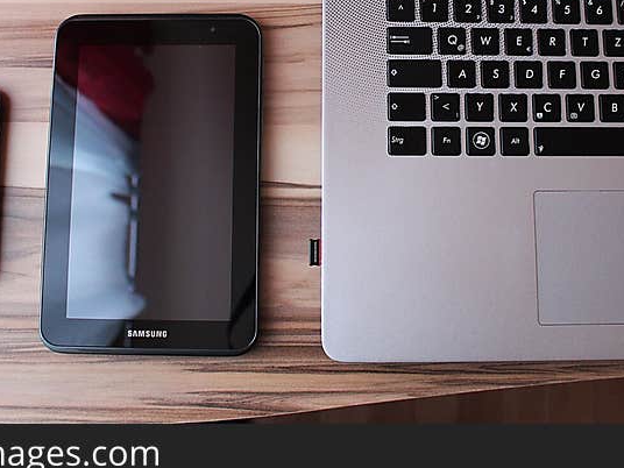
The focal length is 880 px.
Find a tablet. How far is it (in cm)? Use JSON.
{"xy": [153, 185], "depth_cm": 50.0}
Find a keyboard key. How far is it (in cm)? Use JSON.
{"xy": [614, 142], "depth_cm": 49.1}
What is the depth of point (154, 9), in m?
0.541
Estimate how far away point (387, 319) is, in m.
0.470
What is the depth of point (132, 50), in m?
0.521
